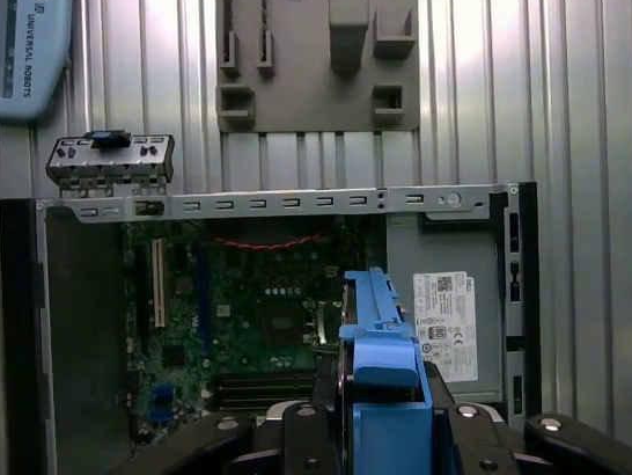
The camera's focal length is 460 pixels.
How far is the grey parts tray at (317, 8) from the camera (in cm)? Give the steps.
Physical span ≈ 19.2 cm
Opposite edges: (218, 26), (416, 24)
Apparent span = √((416 − 218)² + (26 − 24)²) = 198 px
Depth = focal length × physical span ÷ apparent span = 460 × 19.2 ÷ 198 = 44.6 cm
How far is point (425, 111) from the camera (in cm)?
48.0
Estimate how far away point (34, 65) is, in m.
0.436
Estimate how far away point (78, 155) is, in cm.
34.2
